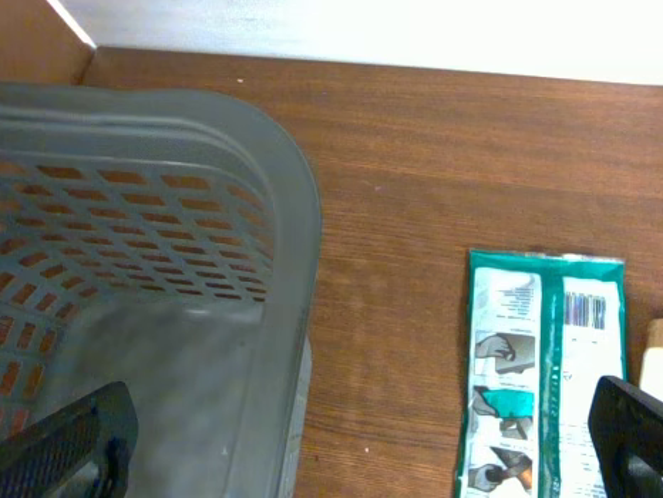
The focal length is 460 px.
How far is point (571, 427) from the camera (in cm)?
38.6
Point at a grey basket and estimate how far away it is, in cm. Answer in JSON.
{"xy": [115, 207], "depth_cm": 27.2}
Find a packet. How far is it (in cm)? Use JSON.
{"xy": [545, 299], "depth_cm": 42.4}
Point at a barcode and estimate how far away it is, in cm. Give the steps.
Pixel: (584, 306)
Edge pixels: (565, 308), (603, 313)
Apparent size = √((603 − 565)² + (313 − 308)²) = 38 px
True size ≈ 3.4 cm
Depth = focal length × true size / apparent size = 460 × 3.4 / 38 = 41.2 cm
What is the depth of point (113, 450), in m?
0.088
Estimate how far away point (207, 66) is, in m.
0.580
